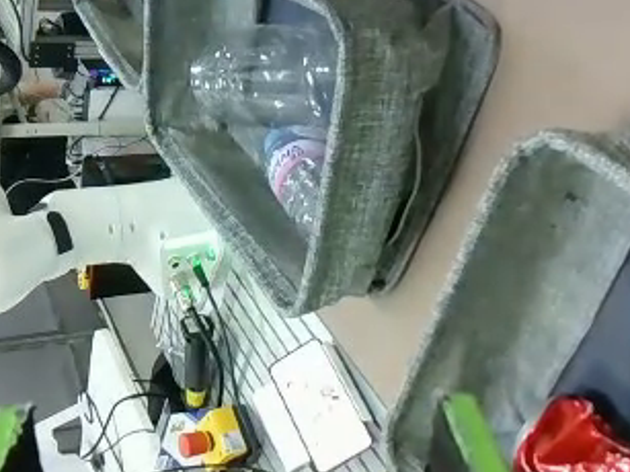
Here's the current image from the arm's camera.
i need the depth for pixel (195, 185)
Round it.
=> Depth: 60 cm.
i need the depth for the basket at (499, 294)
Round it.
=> Depth: 39 cm.
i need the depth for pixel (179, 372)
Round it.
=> Depth: 118 cm.
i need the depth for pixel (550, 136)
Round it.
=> Depth: 30 cm.
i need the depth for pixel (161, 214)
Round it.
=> Depth: 100 cm.
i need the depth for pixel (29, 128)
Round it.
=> Depth: 237 cm.
